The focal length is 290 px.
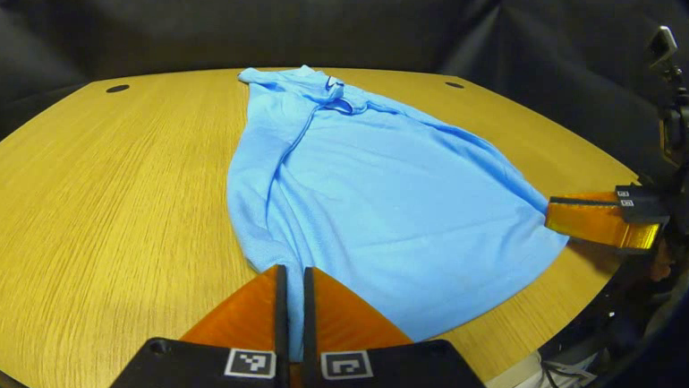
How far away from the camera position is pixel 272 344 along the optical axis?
0.285ft

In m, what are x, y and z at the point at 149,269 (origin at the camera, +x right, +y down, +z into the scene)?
(-0.120, 0.060, 0.147)

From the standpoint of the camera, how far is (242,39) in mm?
555

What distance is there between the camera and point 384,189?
0.839 feet

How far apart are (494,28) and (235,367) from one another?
1052 mm

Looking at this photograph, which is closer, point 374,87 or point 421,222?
point 421,222

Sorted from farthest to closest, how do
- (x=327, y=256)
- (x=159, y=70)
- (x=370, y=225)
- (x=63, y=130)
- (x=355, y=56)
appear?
(x=355, y=56) > (x=159, y=70) > (x=63, y=130) > (x=370, y=225) > (x=327, y=256)

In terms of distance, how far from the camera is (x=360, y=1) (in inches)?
22.34

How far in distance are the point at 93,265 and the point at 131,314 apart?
0.172 ft

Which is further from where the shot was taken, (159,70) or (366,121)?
(159,70)

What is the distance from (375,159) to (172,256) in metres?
0.218

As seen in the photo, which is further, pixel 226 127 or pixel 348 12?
pixel 348 12

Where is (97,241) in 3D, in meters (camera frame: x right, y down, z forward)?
(-0.173, 0.047, 0.147)

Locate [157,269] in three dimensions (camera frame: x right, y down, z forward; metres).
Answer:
(-0.116, 0.059, 0.149)

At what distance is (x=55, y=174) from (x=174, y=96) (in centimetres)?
28.3

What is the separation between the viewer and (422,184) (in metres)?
0.270

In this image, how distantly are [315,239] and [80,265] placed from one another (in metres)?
0.170

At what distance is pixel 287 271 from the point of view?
14.5cm

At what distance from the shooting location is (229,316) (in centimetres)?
10.0

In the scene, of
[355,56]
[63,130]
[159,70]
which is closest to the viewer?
[63,130]

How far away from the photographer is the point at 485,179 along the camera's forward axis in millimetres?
287

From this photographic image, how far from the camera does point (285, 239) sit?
18.7 cm

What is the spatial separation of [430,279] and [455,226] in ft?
0.213
